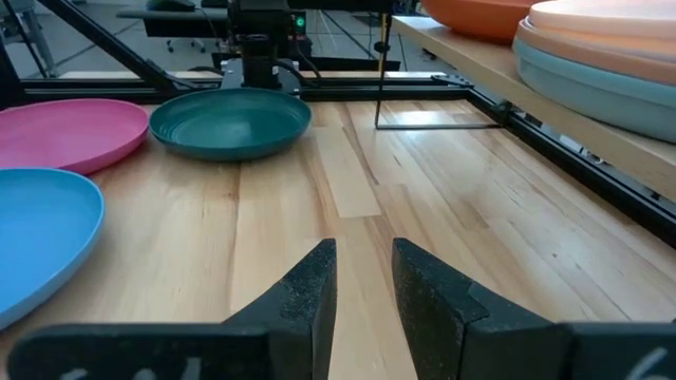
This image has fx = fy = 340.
Prompt: how much do i slide the jaws over and up or down so they're lined up on the tan plate near (653, 70)
Response: 10.5 centimeters right, 5.4 centimeters up.

Prompt: how much do i slide the jaws over and up or down so they're lined up on the blue plate near (630, 101)
Response: 10.6 centimeters right, 4.2 centimeters up.

Prompt: What lateral offset separates the dark teal plate near (236, 125) from the gripper's fingertips?
Response: 14.9 centimeters left.

Prompt: Depth estimate for the dark teal plate near (236, 125), please.
Response: Around 46.7 centimeters.

Prompt: Can you tell how far the tan plate near (653, 70) is from the camera?
Response: Around 12.4 centimeters.

Prompt: what's the forward distance to the blue plate near (630, 101) from the fingertips along the tool axis
Response: Around 4.3 centimeters.

